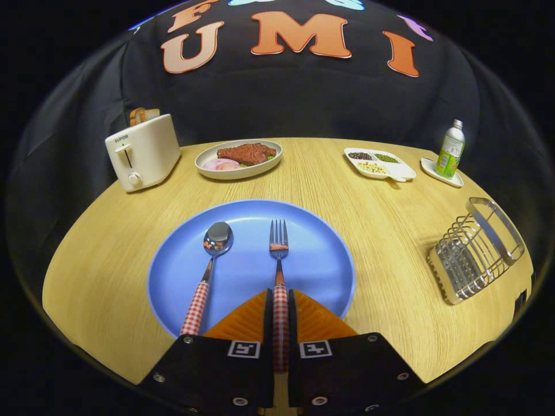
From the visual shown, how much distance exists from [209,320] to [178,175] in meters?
0.389

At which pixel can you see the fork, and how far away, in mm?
(279, 254), 198 mm

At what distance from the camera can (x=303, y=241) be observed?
0.217m

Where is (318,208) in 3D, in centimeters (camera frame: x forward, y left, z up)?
(27.8, -6.1, -0.1)

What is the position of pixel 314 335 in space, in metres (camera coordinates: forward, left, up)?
(0.074, -0.018, -0.074)

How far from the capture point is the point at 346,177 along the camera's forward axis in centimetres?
35.9

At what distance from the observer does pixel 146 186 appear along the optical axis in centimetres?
35.8

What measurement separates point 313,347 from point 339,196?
0.900 feet

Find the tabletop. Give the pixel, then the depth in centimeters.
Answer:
(385, 231), 22.7 centimeters

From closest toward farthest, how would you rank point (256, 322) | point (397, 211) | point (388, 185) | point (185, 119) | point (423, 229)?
point (256, 322) → point (423, 229) → point (397, 211) → point (388, 185) → point (185, 119)

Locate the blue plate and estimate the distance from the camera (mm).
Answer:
(322, 271), 180 mm

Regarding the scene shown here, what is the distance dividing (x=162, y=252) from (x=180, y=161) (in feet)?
1.381

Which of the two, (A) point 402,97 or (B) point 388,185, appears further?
(A) point 402,97

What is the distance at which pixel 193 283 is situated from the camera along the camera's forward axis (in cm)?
17.1

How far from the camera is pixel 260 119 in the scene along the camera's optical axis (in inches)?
25.10

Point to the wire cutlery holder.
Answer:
(476, 249)

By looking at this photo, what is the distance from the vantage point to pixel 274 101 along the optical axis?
584 mm

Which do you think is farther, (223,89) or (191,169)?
(223,89)

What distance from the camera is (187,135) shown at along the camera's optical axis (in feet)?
2.311

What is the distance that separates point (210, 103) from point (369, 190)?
672 millimetres

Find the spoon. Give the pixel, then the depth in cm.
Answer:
[210,260], 19.8 cm

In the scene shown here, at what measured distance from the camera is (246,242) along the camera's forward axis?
221 millimetres
